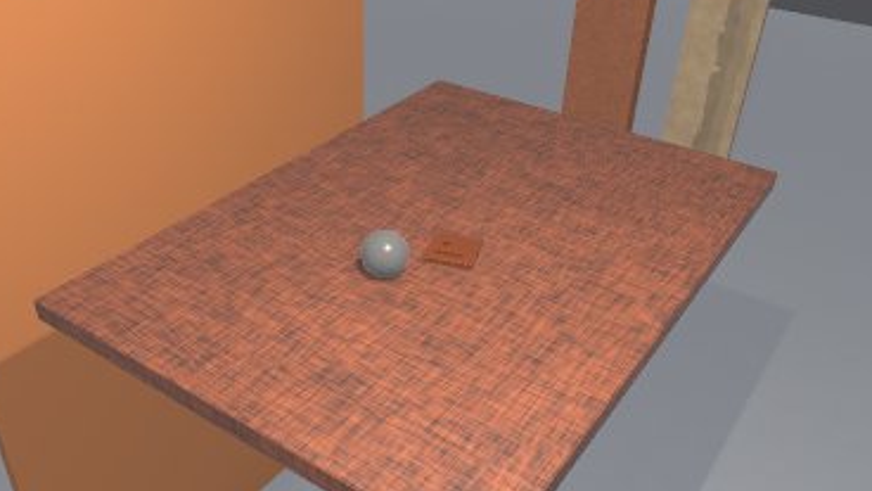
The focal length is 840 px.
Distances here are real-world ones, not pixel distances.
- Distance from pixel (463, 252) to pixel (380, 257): 0.123m
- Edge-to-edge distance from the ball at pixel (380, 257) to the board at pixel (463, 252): 0.029m
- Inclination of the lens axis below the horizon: 32 degrees
